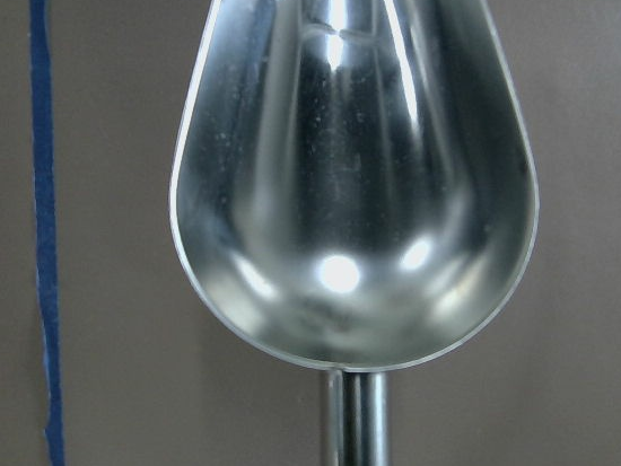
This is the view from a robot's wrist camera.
Determine the additional camera distance of the spot at pixel (x=606, y=155) over the spot at pixel (x=224, y=193). Use m.
Looks like 0.10 m.

Determine the additional camera distance of the spot at pixel (x=171, y=54) over the spot at pixel (x=347, y=202). Use m.
Looks like 0.08 m.

Determine the additional camera distance of the spot at pixel (x=594, y=393) over the spot at pixel (x=373, y=288). Use m.
Looks like 0.11 m.

the spot at pixel (x=202, y=454) further than 0.18 m from cam
Write 1 for yes and 0 for no.
1

Estimate the distance that separates the spot at pixel (x=347, y=202) and the spot at pixel (x=373, y=288). Use m.
Roughly 0.03 m in a straight line.

Between the spot at pixel (x=606, y=155) and the spot at pixel (x=202, y=454), how far is it? Use m.
It comes to 0.25 m.

Work out how far the spot at pixel (x=171, y=54) is from the spot at pixel (x=224, y=193). Use m.
The distance is about 0.12 m.

